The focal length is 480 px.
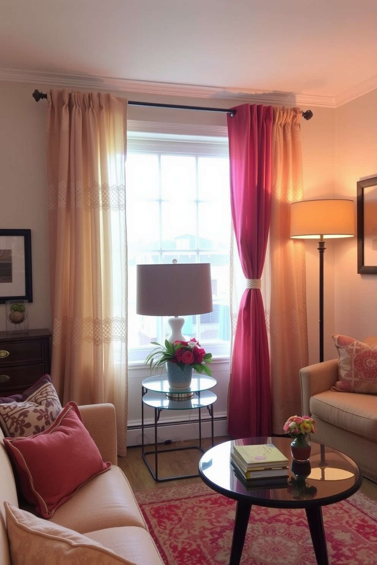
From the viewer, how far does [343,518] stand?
103 inches

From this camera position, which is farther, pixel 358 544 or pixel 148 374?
pixel 148 374

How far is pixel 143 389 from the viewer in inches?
132

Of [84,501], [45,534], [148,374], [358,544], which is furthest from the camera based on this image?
[148,374]

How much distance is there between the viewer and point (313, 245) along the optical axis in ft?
13.5

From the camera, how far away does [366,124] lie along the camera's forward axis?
3.78 meters

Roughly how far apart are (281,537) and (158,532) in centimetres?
63

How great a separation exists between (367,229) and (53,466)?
2.96 metres

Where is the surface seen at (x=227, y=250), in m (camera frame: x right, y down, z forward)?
(0.33, -0.28, 4.14)

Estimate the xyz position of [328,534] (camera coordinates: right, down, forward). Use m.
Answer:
(0.72, 1.29, 2.47)

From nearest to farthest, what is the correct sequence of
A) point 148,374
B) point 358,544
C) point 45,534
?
point 45,534 → point 358,544 → point 148,374

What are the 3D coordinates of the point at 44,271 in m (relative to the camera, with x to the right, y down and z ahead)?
(-1.05, -0.08, 3.51)

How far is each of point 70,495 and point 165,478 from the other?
1.31 metres

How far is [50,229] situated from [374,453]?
2.57 metres

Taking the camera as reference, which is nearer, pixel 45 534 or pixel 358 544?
pixel 45 534

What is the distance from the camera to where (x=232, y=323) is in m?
3.88

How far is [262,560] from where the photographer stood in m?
2.25

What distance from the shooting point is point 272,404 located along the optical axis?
3.88m

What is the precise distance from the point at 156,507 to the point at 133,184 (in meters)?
2.38

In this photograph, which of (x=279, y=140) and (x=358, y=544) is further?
(x=279, y=140)

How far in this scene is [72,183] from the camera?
3.39 m

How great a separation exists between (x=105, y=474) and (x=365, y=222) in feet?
9.13

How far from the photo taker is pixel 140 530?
1773mm
